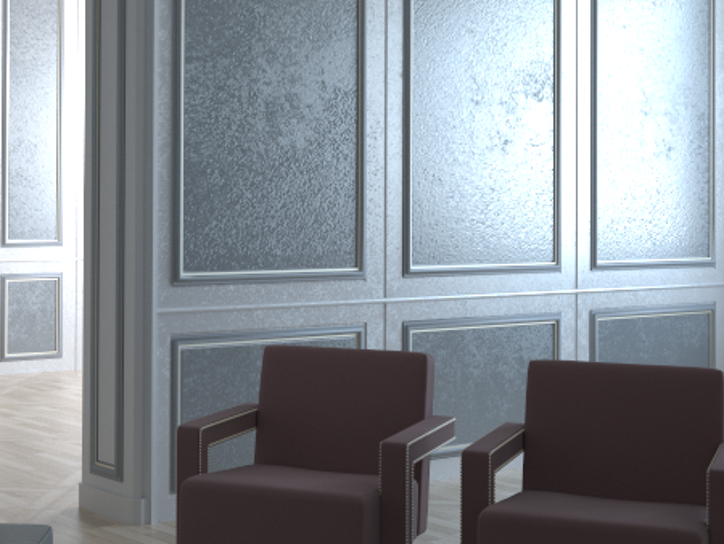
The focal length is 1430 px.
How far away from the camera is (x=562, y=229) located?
18.8 feet

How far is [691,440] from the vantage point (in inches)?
134

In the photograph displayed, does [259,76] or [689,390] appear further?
[259,76]

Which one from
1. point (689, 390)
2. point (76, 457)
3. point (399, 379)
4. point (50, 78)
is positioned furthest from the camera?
point (50, 78)

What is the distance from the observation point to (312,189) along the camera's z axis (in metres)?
4.85

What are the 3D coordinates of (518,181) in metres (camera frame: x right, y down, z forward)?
(0.59, -0.35, 5.54)

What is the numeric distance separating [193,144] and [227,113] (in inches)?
6.6

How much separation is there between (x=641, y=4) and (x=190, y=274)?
2.51 m

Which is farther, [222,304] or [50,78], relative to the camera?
[50,78]

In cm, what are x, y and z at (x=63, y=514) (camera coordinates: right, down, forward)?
(-96, 78, 455)

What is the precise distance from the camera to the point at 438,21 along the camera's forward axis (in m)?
5.23

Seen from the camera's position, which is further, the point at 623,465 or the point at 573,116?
the point at 573,116

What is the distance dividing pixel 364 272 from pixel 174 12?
45.9 inches

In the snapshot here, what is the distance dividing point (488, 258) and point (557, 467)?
2.03 meters

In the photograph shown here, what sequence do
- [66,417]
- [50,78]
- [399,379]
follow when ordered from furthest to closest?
[50,78], [66,417], [399,379]

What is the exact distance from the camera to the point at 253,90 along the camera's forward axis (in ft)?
15.3

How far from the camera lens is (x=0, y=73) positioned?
8001mm

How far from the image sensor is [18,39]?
8.07 meters

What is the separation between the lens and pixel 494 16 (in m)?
5.42

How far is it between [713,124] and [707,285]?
2.27 ft

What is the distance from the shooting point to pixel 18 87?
8.08 m

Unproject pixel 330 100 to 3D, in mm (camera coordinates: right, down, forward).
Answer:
(-107, -588, 4894)

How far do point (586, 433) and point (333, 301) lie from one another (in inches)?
63.2
